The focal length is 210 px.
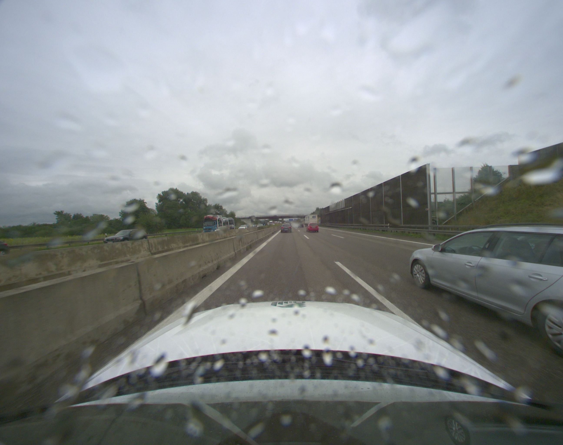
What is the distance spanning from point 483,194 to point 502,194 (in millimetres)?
2190

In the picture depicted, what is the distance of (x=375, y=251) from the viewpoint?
10822mm

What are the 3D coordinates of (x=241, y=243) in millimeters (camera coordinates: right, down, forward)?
(-2323, 1147, 11071)

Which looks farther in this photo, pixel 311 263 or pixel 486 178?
pixel 486 178

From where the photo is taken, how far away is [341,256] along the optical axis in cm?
929

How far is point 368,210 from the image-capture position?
37230 millimetres

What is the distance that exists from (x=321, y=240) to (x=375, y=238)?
5.30 metres

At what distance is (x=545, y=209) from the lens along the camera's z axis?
1547 centimetres

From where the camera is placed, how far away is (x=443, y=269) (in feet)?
13.3

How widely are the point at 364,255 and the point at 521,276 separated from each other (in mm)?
6810

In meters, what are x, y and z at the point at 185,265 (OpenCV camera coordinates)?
(-2.42, 1.06, 5.11)

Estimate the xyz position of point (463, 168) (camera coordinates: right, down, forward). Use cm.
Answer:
(1949, -574, 2302)

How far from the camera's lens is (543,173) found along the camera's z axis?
19188 millimetres

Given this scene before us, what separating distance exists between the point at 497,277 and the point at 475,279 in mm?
334

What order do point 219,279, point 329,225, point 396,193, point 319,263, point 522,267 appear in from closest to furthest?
point 522,267, point 219,279, point 319,263, point 396,193, point 329,225

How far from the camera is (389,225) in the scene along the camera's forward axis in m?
26.8

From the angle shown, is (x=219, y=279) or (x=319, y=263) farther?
(x=319, y=263)

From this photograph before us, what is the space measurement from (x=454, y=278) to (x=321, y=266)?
4014 millimetres

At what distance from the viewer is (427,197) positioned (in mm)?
21292

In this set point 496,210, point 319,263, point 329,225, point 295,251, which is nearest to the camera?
point 319,263

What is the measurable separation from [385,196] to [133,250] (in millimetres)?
30510

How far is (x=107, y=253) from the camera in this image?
24.8 ft

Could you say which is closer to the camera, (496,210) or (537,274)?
(537,274)
